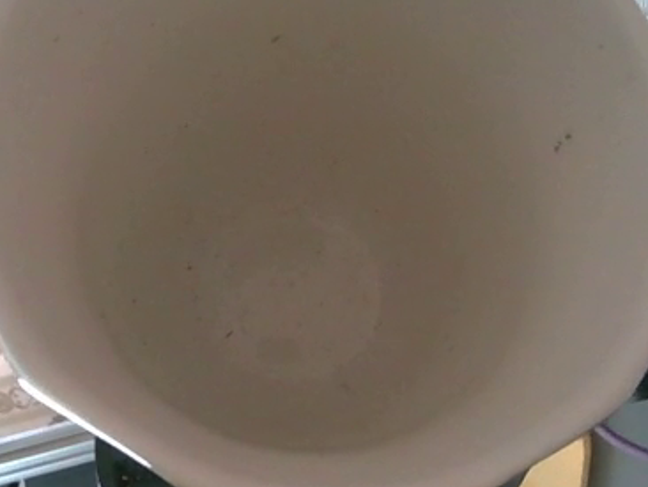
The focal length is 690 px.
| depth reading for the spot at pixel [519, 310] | 11 centimeters |
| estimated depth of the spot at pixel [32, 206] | 9 centimeters |
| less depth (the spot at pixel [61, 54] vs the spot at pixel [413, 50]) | the spot at pixel [61, 54] |
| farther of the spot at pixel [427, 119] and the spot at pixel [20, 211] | the spot at pixel [427, 119] |
